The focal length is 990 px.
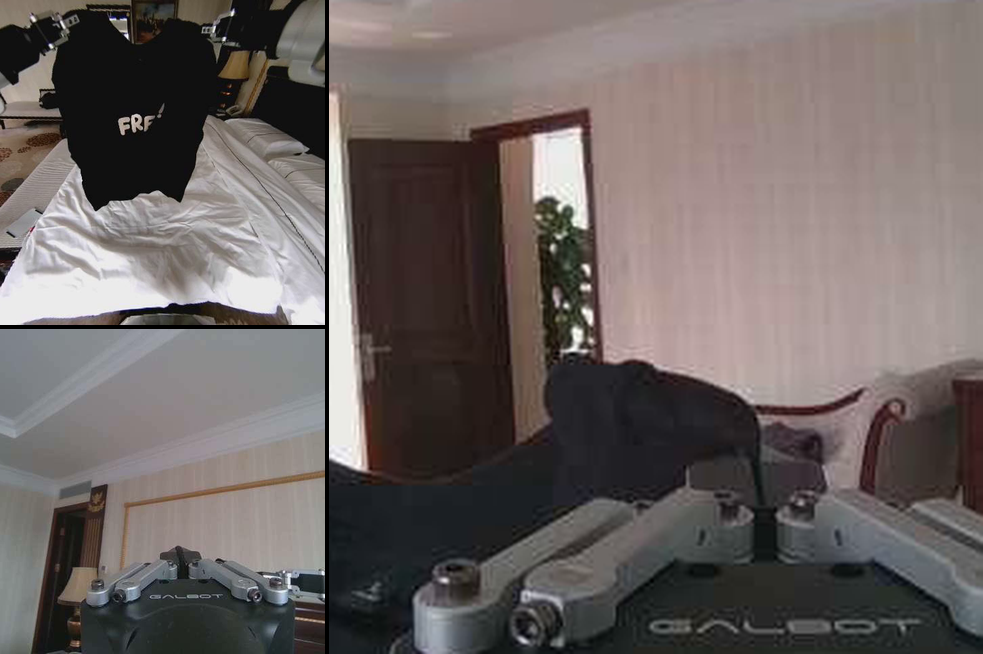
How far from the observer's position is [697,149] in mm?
4527

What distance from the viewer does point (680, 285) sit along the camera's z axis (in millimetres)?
4687

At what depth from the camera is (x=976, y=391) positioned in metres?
3.27

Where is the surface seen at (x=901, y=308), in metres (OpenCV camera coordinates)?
(0.990, -0.078, 3.945)

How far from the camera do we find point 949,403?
3.35 meters

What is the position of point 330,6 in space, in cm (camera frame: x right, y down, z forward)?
(-132.7, -131.0, 398.1)

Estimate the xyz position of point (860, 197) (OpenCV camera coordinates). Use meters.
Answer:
(0.844, -0.535, 3.998)

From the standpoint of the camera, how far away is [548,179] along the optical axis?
547.2 cm

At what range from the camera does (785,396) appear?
4.36 metres

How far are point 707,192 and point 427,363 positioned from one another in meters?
1.81

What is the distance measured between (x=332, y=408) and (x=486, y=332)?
879 millimetres

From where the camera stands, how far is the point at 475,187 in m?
5.39

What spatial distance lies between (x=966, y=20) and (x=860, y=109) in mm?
549

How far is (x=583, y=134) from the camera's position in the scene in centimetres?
496.8

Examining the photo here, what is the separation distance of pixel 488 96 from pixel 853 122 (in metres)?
2.29

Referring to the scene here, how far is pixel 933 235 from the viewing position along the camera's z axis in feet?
12.51
